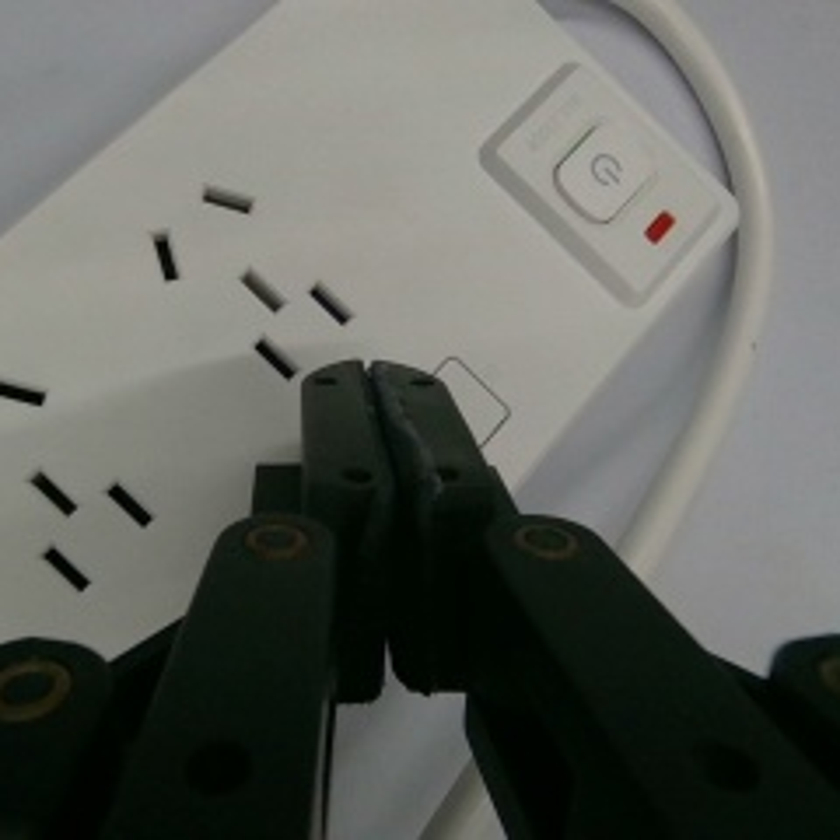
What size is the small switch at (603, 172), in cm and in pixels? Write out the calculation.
Real size ≈ 1.3 cm
Opposite edges: (575, 147), (632, 198)
Apparent size = √((632 - 575)² + (198 - 147)²) = 76 px
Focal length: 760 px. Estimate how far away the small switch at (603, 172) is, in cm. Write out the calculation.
Distance from the camera = focal length · real size / apparent size = 760 · 1.3 / 76 = 13.0 cm
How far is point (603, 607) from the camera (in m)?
0.065
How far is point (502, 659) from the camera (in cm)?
7.1
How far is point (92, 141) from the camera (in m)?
0.145
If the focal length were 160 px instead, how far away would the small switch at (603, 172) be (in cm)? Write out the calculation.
Distance from the camera = focal length · real size / apparent size = 160 · 1.3 / 76 = 2.7 cm
